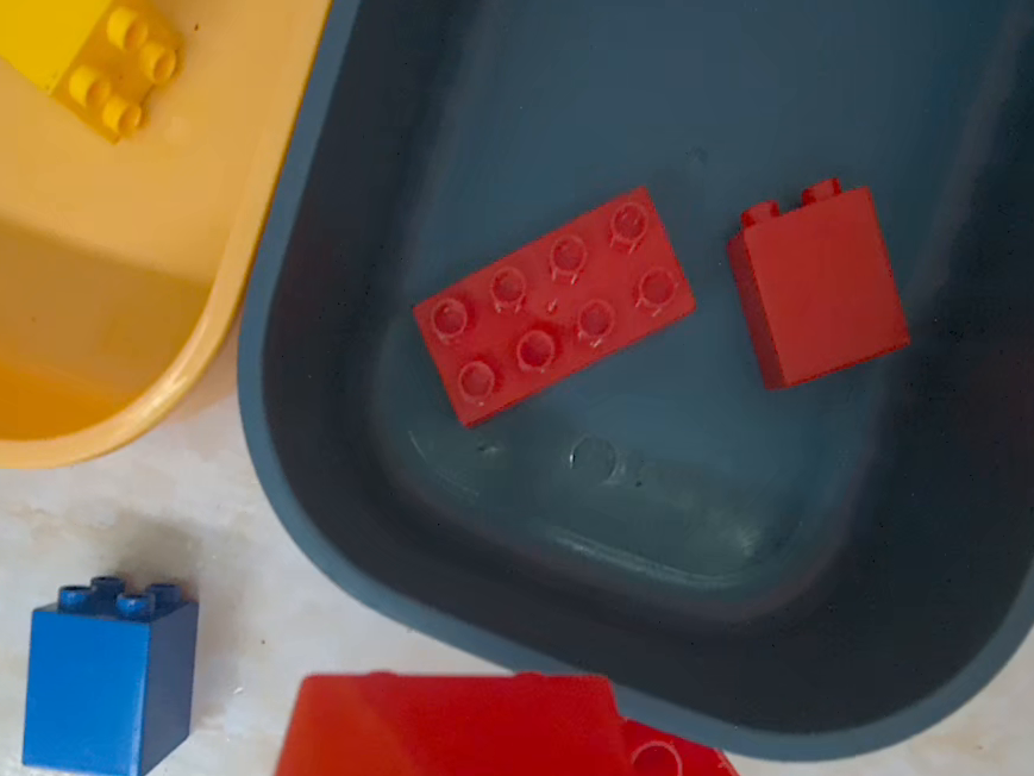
Q: If this photo were mirrored left to right, would the tall red brick seen at 819,281 end up on the right half?
Options: no | yes
A: no
Q: Shifting my gaze from the flat red brick seen at 553,301 to the tall red brick seen at 819,281 in this shot, do my eyes move right or left?
Options: left | right
A: right
